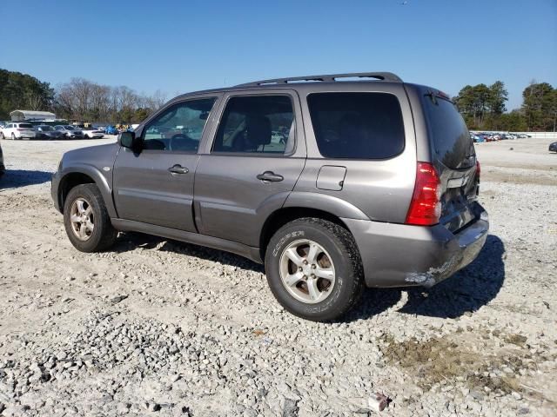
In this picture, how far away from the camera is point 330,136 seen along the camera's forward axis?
3.41m

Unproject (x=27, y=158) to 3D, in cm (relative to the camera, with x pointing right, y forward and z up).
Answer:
(-1035, 1795, 206)

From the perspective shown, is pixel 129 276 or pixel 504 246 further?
pixel 504 246

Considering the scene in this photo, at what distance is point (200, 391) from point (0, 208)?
6.45 metres

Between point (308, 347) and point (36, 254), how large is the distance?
3541mm

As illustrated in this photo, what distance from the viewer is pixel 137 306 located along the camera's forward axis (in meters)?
3.69

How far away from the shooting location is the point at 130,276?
4.36m

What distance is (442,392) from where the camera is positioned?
8.64 feet

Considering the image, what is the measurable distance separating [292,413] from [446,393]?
3.11 feet

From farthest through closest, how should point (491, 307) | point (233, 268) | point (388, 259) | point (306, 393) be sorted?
point (233, 268)
point (491, 307)
point (388, 259)
point (306, 393)

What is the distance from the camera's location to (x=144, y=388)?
2.58 m

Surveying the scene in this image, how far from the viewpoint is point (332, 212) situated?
3.23m

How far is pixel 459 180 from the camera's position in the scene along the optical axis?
3.42 metres

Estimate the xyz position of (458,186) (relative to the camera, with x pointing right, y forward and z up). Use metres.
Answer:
(1.41, 3.41, 0.17)

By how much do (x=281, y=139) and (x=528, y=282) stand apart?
2913mm

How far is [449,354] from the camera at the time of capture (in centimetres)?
306

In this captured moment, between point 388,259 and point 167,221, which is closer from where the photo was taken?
point 388,259

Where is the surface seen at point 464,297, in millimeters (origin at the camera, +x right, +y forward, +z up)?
(1708, 4004, -820)

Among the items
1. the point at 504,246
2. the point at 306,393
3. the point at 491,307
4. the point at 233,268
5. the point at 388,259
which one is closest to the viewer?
the point at 306,393

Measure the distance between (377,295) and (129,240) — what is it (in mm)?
3250

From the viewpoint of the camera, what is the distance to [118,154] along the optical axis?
15.5 ft

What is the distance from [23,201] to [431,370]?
7.81 m
